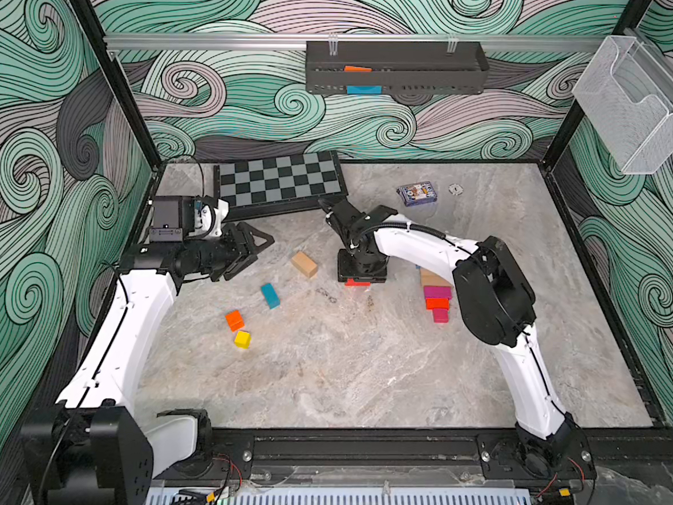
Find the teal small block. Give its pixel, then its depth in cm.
(272, 299), 94.0 cm
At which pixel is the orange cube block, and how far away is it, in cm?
(234, 320), 89.6 cm
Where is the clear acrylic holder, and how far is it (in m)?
(633, 104), 0.795 m
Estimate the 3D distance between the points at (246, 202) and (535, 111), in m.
0.837
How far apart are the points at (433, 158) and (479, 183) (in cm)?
16.1
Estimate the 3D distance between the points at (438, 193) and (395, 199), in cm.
12.5
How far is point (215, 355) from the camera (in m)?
0.874
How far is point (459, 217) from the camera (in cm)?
111.5
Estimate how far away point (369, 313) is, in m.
0.934
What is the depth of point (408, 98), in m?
1.129
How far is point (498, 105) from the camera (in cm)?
113.2
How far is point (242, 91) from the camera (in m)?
1.103
